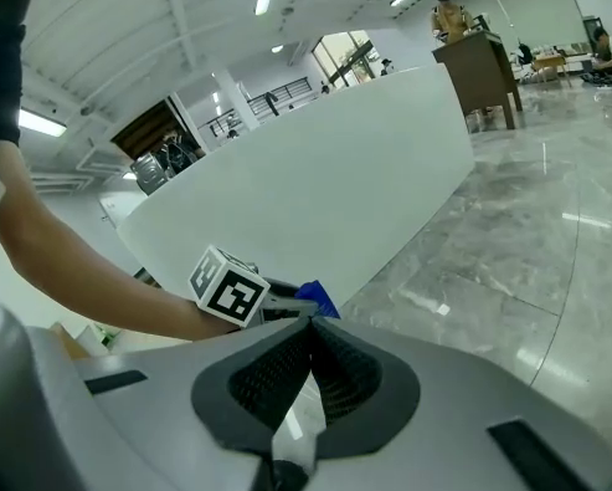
Taking depth into account, the spot at (387, 201) and the spot at (158, 244) are 64.3 centimeters apart.
As the crow flies, the spot at (201, 241) to the spot at (178, 291) is 13.8 centimeters.
The camera's distance to the spot at (282, 229) comes out to 46.0 centimeters.
Straight-line distance, the spot at (317, 118) to the spot at (282, 229): 29.8 centimeters.
The depth of the spot at (158, 244) is 35.8 centimeters.
Measured from the camera, the spot at (387, 201) is 56.8 centimeters away.
The camera depth at the spot at (188, 223) is 37.3 centimeters.
The estimated depth of the spot at (317, 118) from the camera is 41.7 centimeters.
